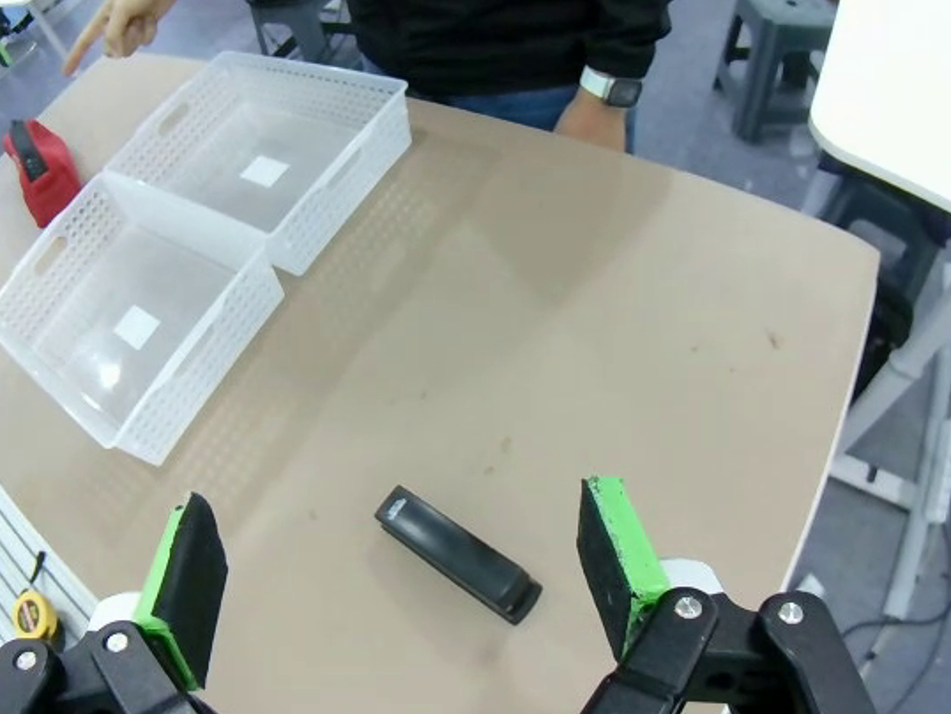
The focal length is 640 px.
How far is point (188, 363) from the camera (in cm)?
47.8
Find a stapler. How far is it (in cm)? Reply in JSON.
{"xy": [456, 554], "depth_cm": 38.9}
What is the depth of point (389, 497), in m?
0.418
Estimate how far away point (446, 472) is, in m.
0.458
